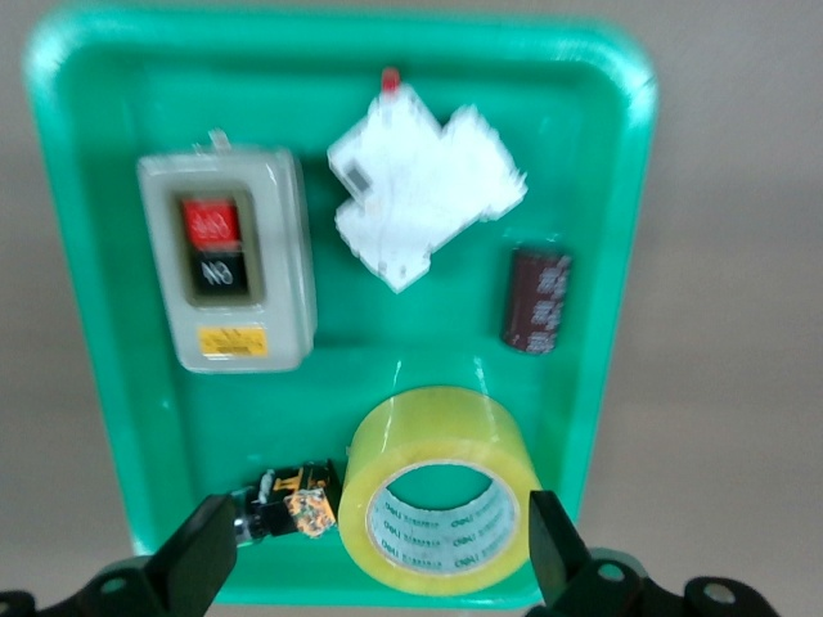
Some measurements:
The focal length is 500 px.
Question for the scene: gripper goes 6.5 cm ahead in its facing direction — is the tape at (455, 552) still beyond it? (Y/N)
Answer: Y
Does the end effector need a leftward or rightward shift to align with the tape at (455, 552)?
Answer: right
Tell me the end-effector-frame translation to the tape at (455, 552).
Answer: right 3.4 cm, down 8.9 cm, forward 12.0 cm
